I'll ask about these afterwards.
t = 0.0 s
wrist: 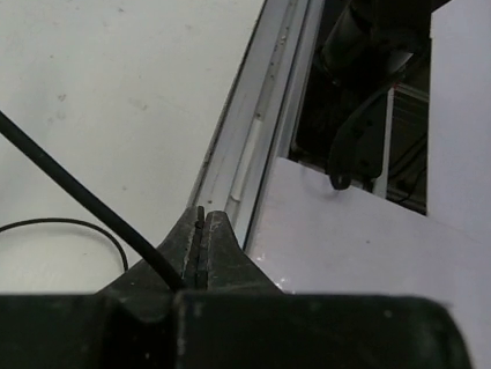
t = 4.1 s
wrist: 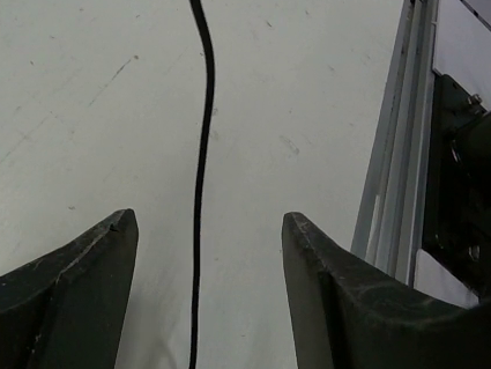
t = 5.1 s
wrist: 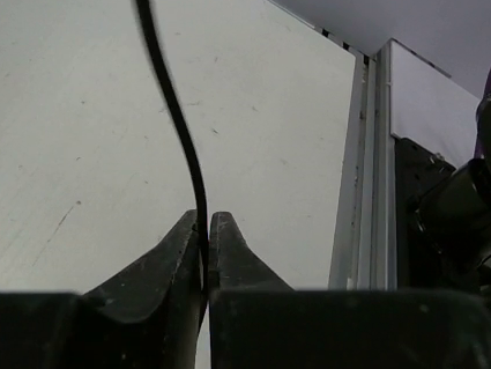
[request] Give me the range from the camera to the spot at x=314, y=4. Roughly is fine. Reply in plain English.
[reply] The depth is 54 centimeters.
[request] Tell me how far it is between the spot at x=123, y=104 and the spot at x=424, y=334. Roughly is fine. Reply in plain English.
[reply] It comes to 28 centimeters.
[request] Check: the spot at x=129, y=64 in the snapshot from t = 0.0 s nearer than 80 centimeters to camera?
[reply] yes
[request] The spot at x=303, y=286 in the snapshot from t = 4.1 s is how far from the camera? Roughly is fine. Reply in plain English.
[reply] The camera is 11 centimeters from the spot at x=303, y=286 in the snapshot from t = 4.1 s.
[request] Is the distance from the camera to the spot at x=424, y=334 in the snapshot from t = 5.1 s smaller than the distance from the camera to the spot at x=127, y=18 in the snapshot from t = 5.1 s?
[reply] yes
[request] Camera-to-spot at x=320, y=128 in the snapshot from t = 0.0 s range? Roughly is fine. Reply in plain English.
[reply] It's about 34 centimeters away.
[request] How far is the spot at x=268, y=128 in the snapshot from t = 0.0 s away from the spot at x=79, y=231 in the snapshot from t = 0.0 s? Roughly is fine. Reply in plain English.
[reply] They're about 16 centimeters apart.
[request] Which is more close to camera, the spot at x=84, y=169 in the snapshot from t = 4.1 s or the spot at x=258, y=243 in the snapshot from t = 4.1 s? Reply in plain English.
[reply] Looks like the spot at x=84, y=169 in the snapshot from t = 4.1 s.
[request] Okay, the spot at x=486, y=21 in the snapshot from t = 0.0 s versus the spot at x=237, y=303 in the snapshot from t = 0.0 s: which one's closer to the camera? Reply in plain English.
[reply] That's the spot at x=237, y=303 in the snapshot from t = 0.0 s.
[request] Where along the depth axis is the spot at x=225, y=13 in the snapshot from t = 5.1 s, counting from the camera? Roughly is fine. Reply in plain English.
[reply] Its depth is about 42 centimeters.
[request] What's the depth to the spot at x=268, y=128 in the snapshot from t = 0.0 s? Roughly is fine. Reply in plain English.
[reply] About 36 centimeters.
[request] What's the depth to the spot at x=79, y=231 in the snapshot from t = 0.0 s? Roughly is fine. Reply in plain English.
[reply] 26 centimeters or so.
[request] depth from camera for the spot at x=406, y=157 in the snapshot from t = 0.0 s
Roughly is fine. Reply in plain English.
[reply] 37 centimeters.
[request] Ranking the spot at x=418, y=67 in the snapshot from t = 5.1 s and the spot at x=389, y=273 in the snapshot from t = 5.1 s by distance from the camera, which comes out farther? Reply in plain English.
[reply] Looks like the spot at x=418, y=67 in the snapshot from t = 5.1 s.
